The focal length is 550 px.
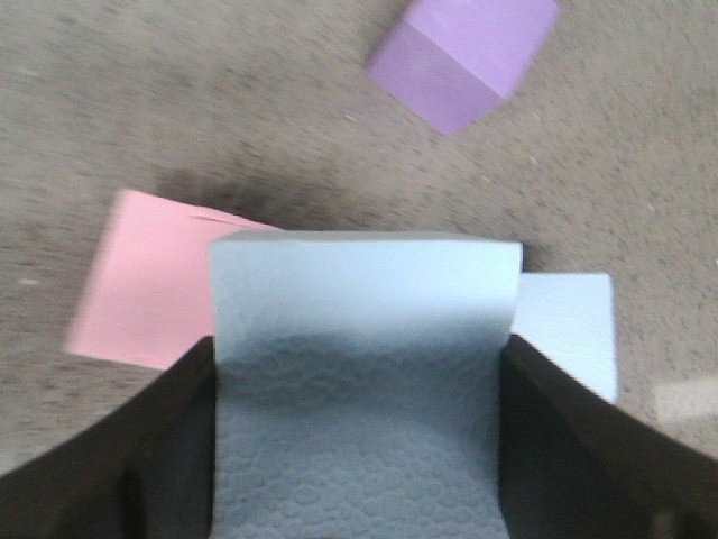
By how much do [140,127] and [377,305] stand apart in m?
0.200

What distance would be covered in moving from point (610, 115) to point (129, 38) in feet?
0.916

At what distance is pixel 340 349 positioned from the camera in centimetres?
10.2

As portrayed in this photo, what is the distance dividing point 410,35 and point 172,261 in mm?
144

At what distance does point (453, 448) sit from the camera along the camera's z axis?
0.106 m

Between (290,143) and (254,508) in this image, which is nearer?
(254,508)

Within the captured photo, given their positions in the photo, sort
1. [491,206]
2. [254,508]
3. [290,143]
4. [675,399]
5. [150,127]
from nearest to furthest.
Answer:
1. [254,508]
2. [150,127]
3. [290,143]
4. [491,206]
5. [675,399]

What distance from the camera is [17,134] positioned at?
0.797ft

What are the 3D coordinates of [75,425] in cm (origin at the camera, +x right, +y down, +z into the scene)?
(-12.2, 7.7, 23.7)

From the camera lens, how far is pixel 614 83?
350mm

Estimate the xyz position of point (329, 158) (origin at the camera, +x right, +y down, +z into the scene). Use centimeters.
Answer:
(-1.6, -4.4, 28.6)

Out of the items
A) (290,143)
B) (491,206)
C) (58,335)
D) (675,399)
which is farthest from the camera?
(675,399)

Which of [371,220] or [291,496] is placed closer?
[291,496]

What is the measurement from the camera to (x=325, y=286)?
0.101 metres

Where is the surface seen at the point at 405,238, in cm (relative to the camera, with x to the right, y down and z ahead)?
(0.9, -0.1, 10.8)

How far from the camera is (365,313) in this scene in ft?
0.335

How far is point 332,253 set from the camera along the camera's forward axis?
0.101 metres

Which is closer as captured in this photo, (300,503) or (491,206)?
(300,503)

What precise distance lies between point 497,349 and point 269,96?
211 mm

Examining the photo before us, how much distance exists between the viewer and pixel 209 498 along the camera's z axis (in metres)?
0.098

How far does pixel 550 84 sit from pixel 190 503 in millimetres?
316

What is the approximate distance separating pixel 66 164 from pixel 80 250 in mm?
39

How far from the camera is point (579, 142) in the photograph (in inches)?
13.24
